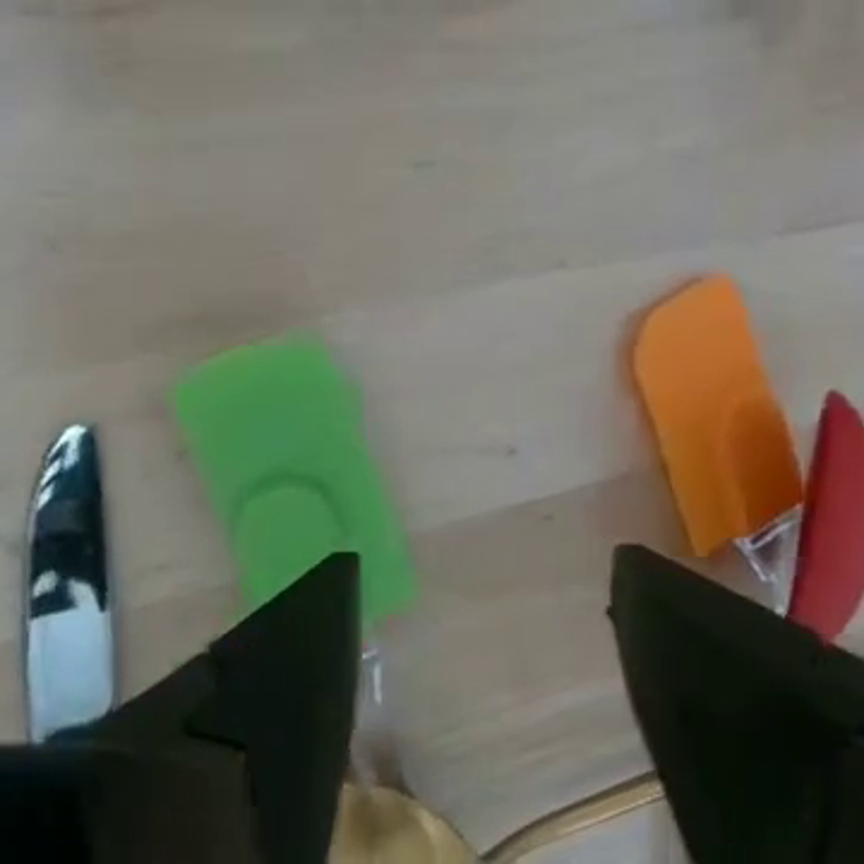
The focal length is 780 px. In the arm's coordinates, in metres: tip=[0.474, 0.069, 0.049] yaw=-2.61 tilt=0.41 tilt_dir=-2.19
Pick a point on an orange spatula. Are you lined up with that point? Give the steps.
Orange spatula: pixel (714, 445)
Spot straight below the gripper: (374, 499)
Gap right in the image ≈ 0.079 m
Gap up in the image ≈ 0.004 m
Image right, in the arm's axes = (cos(yaw), sin(yaw)) = (cos(-2.61), sin(-2.61)) = (-0.862, -0.507)
Image up, in the arm's axes = (-sin(yaw), cos(yaw)) = (0.507, -0.862)
Move = gap right × image right + gap up × image up = 0.079 × (-0.862, -0.507) + 0.004 × (0.507, -0.862) = (-0.066, -0.044) m
New position = tip + move = (0.474, 0.069) + (-0.066, -0.044) = (0.408, 0.025) m
Distance to move = √((-0.066)² + (-0.044)²) = 0.079 m
Lined up (within 0.02 m)? 0.079 ≥ 0.02, so no
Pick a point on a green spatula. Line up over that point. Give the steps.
Green spatula: pixel (286, 471)
Spot straight below the gripper: (374, 499)
Gap right in the image ≈ -0.016 m
Gap up in the image ≈ 0.006 m
Image right, in the arm's axes = (cos(yaw), sin(yaw)) = (cos(-2.61), sin(-2.61)) = (-0.862, -0.507)
Image up, in the arm's axes = (-sin(yaw), cos(yaw)) = (0.507, -0.862)
Move = gap right × image right + gap up × image up = -0.016 × (-0.862, -0.507) + 0.006 × (0.507, -0.862) = (0.017, 0.003) m
New position = tip + move = (0.474, 0.069) + (0.017, 0.003) = (0.491, 0.072) m
Distance to move = √(0.017² + 0.003²) = 0.017 m
Lined up before moving (within 0.02 m)? 0.017 < 0.02, so yes
